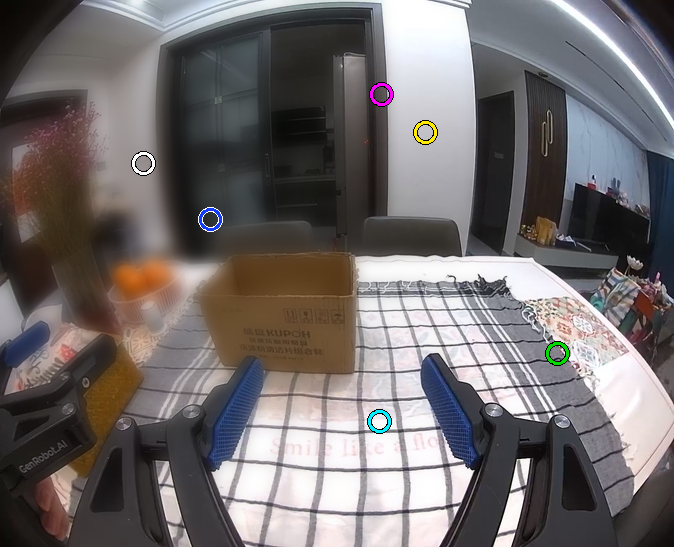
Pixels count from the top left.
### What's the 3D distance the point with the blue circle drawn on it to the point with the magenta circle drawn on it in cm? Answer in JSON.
{"value_cm": 144}

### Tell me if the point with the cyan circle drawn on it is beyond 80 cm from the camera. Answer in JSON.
{"value": false}

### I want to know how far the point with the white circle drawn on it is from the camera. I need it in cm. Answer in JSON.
{"value_cm": 131}

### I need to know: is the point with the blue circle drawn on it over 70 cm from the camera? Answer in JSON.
{"value": true}

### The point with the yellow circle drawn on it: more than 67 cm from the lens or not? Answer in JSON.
{"value": true}

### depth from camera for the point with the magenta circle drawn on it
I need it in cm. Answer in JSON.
{"value_cm": 120}

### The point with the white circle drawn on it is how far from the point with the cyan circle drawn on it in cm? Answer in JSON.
{"value_cm": 211}

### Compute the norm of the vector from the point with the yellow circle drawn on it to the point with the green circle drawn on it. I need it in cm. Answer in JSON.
{"value_cm": 143}

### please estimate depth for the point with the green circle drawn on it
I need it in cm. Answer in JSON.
{"value_cm": 38}

